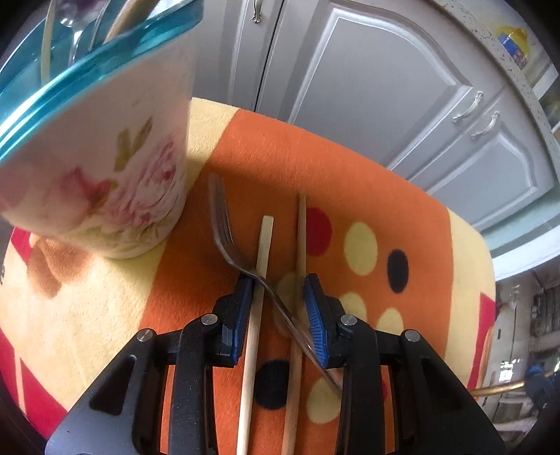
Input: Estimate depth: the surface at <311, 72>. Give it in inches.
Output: 14 in
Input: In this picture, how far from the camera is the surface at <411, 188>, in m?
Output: 0.20 m
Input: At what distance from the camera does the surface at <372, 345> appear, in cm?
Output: 6 cm
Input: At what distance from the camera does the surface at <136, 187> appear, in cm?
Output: 6 cm
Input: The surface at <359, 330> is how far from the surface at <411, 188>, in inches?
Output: 7 in
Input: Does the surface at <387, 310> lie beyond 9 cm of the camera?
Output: yes
